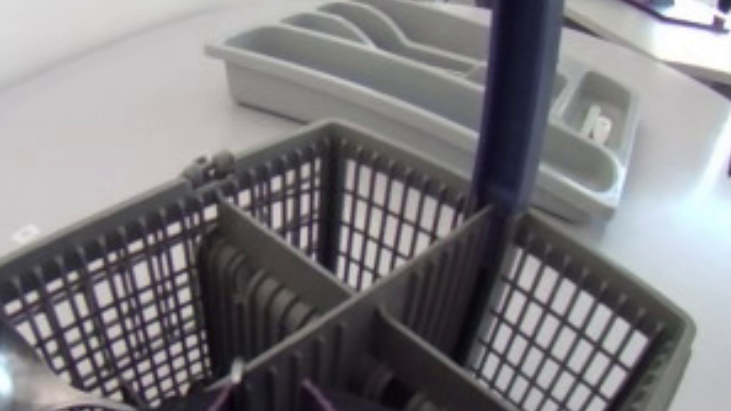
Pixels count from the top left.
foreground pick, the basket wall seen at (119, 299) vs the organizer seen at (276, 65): The basket wall
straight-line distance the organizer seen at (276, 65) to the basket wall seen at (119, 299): 12.0 inches
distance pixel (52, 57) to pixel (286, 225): 21.0 inches
